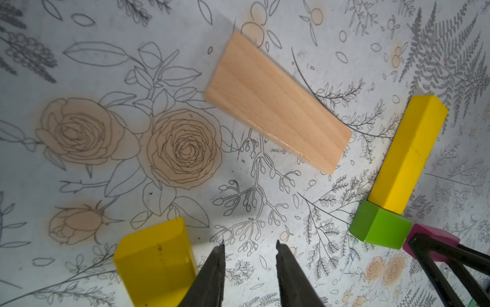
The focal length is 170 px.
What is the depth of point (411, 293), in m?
0.236
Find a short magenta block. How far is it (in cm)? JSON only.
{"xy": [438, 233], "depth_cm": 16.8}
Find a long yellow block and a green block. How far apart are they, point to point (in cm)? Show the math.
Long yellow block: pixel (426, 112), depth ≈ 13.5 cm
Green block: pixel (380, 227), depth ≈ 14.4 cm
Gap across the image ≈ 9.3 cm
Depth gap = 14.4 − 13.5 = 0.9 cm
Total distance = √(gap across the image² + depth gap²) = √(9.3² + 0.9²) = 9.3 cm
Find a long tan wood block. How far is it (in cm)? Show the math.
Location: (250, 88)
Edge pixels: (263, 134), (296, 82)
Size in pixels = √((296 − 263)² + (134 − 82)²) = 62 px
Physical size ≈ 3.0 cm
Distance from the camera = focal length × physical size ÷ size in pixels = 170 × 3.0 ÷ 62 = 8.2 cm
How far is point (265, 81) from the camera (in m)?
0.082
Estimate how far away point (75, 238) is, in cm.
8.0
